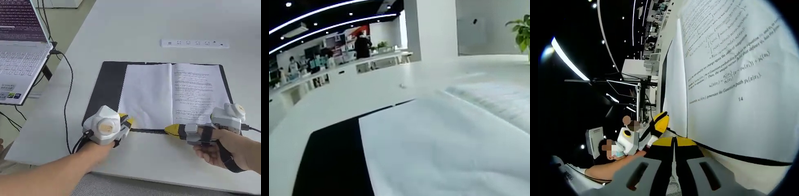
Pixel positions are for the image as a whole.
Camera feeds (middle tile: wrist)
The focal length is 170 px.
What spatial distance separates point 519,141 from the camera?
153 millimetres

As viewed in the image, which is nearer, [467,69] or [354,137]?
[354,137]

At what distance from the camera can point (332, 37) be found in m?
4.654

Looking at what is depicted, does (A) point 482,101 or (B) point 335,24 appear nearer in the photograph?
(A) point 482,101

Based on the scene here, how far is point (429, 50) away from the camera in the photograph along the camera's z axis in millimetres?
2858

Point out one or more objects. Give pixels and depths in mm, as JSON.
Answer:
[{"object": "blank page", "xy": [452, 153], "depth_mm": 169}]

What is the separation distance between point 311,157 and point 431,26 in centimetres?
290.9

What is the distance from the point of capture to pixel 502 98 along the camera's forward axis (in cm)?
27.5

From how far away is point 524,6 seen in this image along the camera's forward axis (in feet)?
6.397

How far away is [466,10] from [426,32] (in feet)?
4.387

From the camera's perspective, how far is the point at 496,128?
0.188 metres

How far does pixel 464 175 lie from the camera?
0.444ft

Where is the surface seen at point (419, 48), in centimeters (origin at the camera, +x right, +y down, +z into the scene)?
(29.8, -83.9, 282.9)

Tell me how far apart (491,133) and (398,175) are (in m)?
0.120

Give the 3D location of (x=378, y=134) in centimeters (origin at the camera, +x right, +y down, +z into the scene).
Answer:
(-3.3, 5.3, 25.0)

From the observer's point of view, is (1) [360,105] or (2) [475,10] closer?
(1) [360,105]

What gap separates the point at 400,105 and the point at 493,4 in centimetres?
330.8

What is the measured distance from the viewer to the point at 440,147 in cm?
18.4
